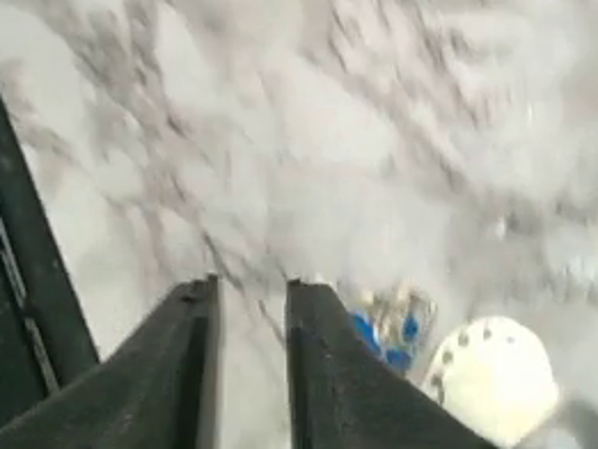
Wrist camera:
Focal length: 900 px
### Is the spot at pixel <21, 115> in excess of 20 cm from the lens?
yep

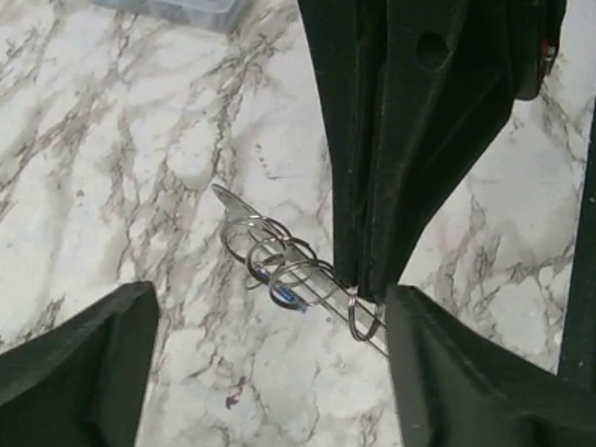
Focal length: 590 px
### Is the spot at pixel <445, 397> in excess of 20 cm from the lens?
nope

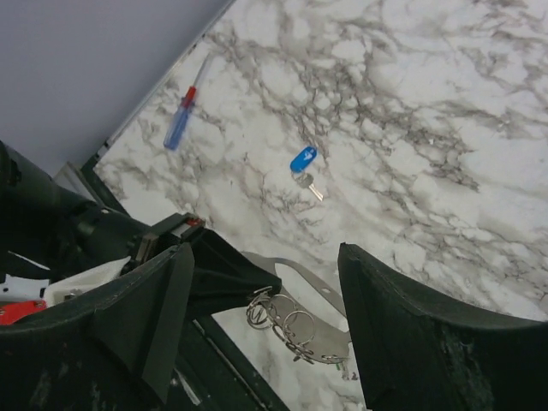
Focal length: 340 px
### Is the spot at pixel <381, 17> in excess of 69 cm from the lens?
nope

